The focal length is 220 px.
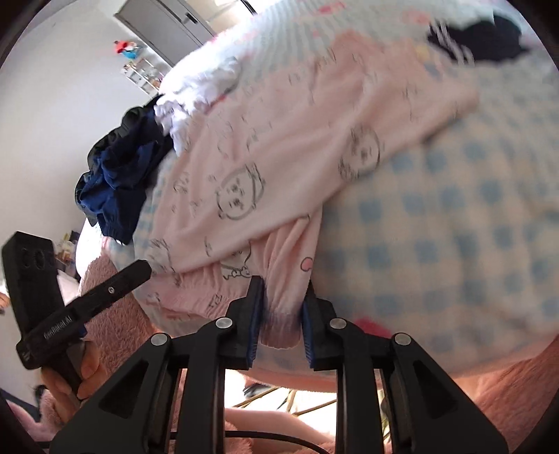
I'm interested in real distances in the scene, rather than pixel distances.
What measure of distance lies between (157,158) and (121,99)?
2.455 m

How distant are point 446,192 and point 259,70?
425mm

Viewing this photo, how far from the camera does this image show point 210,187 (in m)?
0.218

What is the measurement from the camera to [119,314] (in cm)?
25.1

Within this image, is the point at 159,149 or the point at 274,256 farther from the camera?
the point at 159,149

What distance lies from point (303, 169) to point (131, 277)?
0.539ft

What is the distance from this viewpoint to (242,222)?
0.152 metres

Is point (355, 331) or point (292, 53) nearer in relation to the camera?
point (355, 331)

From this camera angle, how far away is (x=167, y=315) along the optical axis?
8.38 inches

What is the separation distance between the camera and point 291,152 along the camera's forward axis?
0.526ft

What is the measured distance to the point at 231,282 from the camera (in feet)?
0.490

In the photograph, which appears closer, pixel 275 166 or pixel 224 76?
pixel 275 166

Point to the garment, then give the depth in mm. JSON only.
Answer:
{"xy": [297, 132], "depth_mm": 173}

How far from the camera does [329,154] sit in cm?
14.3

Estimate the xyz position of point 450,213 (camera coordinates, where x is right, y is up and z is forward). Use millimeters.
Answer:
(101, 9, 95)

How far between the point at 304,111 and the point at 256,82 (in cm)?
21.8

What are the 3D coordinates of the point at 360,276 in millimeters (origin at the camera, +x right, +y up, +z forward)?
(49, -29, 119)

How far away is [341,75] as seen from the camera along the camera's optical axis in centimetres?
19.9
